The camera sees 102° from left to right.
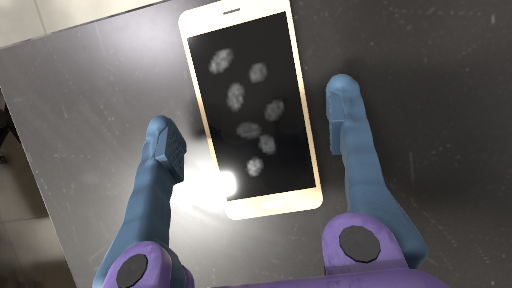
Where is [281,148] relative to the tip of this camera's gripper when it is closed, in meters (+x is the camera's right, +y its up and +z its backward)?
(0.023, -0.022, -0.020)

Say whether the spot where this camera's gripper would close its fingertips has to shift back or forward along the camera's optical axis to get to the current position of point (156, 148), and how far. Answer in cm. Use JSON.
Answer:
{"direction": "back", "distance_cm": 2.4}

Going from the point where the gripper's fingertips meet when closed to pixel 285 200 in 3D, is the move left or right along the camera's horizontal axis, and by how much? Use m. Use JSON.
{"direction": "right", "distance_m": 0.027}

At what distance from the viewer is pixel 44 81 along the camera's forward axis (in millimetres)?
167

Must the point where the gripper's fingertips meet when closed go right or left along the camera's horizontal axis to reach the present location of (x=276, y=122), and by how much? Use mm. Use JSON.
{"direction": "right", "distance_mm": 19}

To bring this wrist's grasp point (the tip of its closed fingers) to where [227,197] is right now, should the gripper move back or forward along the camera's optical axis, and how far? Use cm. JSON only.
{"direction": "forward", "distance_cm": 3.1}

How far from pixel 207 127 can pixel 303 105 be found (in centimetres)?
7.2

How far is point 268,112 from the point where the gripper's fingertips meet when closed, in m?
0.020

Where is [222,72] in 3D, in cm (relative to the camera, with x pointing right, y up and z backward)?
(-2.4, 5.1, -14.8)

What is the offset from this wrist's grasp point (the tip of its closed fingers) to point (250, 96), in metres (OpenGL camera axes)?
(0.000, 0.016, -0.015)

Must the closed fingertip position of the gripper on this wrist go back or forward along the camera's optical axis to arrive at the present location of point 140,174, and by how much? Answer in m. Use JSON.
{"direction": "back", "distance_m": 0.035}

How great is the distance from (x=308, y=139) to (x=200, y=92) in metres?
0.085

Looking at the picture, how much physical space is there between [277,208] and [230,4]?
0.149 metres

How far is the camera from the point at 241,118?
153 millimetres

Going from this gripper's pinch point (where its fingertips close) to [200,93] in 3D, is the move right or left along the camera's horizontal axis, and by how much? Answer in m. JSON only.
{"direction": "left", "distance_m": 0.036}

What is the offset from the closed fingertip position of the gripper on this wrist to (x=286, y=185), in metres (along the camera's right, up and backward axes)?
(0.027, -0.050, -0.024)

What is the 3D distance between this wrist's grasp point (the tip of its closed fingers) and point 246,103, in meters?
0.020

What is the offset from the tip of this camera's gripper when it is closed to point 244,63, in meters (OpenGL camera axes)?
(-0.004, 0.038, -0.011)

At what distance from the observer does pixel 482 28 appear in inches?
5.17

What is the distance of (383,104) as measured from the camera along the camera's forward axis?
14.5 cm
